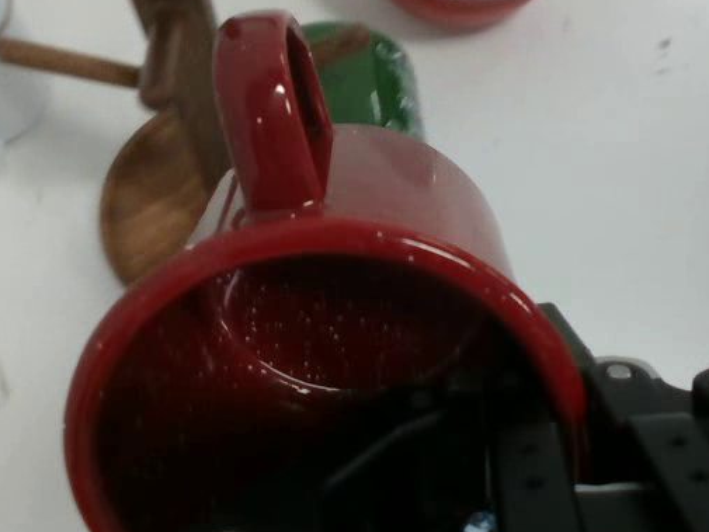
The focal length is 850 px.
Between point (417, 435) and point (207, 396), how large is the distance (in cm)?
7.0

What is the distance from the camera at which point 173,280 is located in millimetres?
132

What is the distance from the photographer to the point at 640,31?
0.522 metres

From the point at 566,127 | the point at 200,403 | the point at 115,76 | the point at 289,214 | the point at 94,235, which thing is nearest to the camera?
the point at 289,214

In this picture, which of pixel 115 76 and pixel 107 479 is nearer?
pixel 107 479

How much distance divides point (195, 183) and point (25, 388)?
0.128 m

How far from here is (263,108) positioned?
13.2 centimetres

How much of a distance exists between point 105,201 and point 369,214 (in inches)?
12.88

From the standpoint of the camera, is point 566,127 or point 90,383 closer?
point 90,383

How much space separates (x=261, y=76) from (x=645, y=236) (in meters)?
0.382

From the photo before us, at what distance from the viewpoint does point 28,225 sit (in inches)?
17.47

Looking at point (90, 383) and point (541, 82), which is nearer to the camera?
point (90, 383)

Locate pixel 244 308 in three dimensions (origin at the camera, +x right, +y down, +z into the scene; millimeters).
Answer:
(-26, 10, 204)

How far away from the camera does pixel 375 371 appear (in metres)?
0.212

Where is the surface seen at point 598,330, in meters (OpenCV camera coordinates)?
(0.130, 0.035, 0.450)

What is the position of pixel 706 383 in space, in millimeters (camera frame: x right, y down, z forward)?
(60, 20, 144)

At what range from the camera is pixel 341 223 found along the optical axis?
12.9 cm

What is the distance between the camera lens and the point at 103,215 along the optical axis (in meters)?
0.433

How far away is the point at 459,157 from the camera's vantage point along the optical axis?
48.4cm

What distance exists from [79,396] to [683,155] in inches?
16.95

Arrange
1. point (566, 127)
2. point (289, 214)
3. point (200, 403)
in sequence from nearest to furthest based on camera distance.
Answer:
point (289, 214)
point (200, 403)
point (566, 127)

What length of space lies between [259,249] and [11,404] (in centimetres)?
32.5

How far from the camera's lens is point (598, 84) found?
50.6cm
